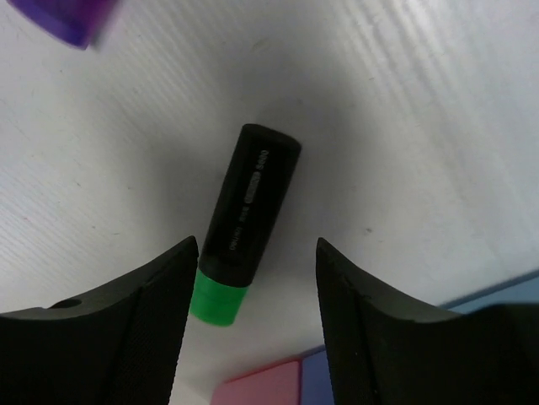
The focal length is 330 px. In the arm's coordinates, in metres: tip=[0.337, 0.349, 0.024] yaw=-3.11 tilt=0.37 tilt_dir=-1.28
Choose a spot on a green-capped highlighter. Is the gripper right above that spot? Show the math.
Green-capped highlighter: pixel (266, 153)
Where the gripper would land: (255, 244)
Offset right in the image ≈ 0.005 m
Offset up in the image ≈ 0.045 m
Image right, in the arm's axes = (cos(yaw), sin(yaw)) = (cos(-3.11), sin(-3.11)) = (-1.000, -0.032)
Image up, in the arm's axes = (-sin(yaw), cos(yaw)) = (0.032, -1.000)
Move = offset right · image right + offset up · image up = 0.005 · (-1.000, -0.032) + 0.045 · (0.032, -1.000) = (-0.004, -0.045) m
New position = tip + move = (0.337, 0.349) + (-0.004, -0.045) = (0.333, 0.304) m
Distance to move = √((-0.004)² + (-0.045)²) = 0.045 m
Lined up (within 0.02 m)? 0.045 ≥ 0.02, so no
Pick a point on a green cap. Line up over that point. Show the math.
Green cap: pixel (216, 301)
Where the gripper would land: (255, 244)
Offset right in the image ≈ -0.019 m
Offset up in the image ≈ -0.030 m
Image right, in the arm's axes = (cos(yaw), sin(yaw)) = (cos(-3.11), sin(-3.11)) = (-1.000, -0.032)
Image up, in the arm's axes = (-sin(yaw), cos(yaw)) = (0.032, -1.000)
Move = offset right · image right + offset up · image up = -0.019 · (-1.000, -0.032) + (-0.030) · (0.032, -1.000) = (0.018, 0.031) m
New position = tip + move = (0.337, 0.349) + (0.018, 0.031) = (0.355, 0.380) m
Distance to move = √(0.018² + 0.031²) = 0.036 m
Lined up before moving (within 0.02 m)? 0.036 ≥ 0.02, so no
